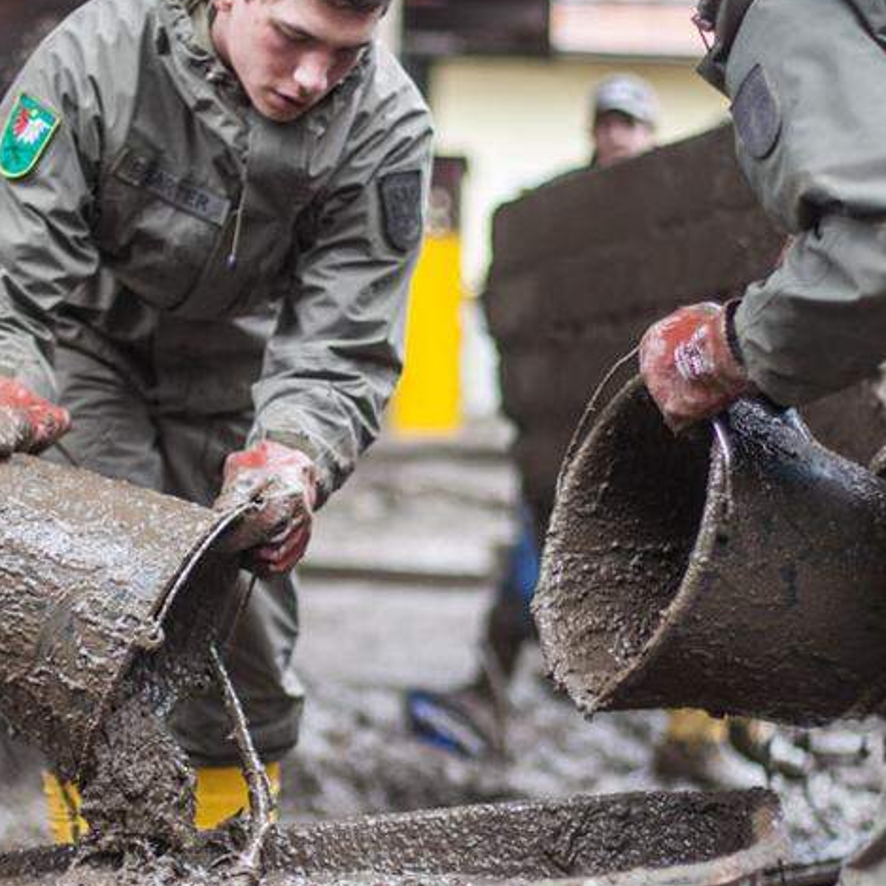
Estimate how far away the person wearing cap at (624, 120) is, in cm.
736.3
